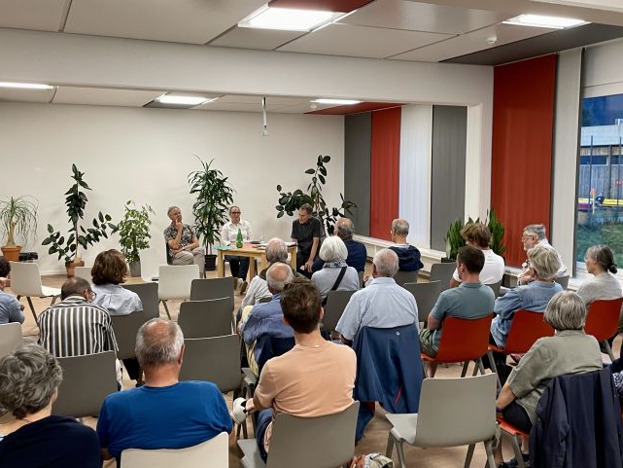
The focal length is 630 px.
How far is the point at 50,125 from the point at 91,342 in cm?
799

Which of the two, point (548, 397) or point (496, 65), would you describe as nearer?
point (548, 397)

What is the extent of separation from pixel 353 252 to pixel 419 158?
14.4 ft

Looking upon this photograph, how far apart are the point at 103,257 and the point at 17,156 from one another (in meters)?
7.16

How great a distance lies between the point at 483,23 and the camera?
222 inches

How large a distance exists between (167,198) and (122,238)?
4.25 feet

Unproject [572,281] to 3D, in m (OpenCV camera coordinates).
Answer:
(2.96, 0.54, 7.16)

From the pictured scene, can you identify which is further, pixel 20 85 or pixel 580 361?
pixel 20 85

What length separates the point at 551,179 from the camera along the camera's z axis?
737cm

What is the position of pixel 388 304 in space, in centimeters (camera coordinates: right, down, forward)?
(46, 42, 382)

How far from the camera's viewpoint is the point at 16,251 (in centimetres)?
1000

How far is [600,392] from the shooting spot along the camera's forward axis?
9.56 feet

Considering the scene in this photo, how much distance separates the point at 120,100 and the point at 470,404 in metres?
8.64

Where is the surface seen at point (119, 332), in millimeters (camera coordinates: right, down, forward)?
(-1309, 668, 4304)

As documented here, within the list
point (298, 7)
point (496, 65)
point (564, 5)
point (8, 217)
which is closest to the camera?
point (564, 5)

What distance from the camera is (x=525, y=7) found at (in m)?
3.83

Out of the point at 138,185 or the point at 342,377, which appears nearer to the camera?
the point at 342,377

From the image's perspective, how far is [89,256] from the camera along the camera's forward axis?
36.0 ft

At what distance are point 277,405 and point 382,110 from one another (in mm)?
9297

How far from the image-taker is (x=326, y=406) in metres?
2.73

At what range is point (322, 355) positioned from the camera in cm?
279

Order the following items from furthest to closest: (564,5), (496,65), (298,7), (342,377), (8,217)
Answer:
(8,217), (496,65), (298,7), (564,5), (342,377)

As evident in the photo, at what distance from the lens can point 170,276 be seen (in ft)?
21.5
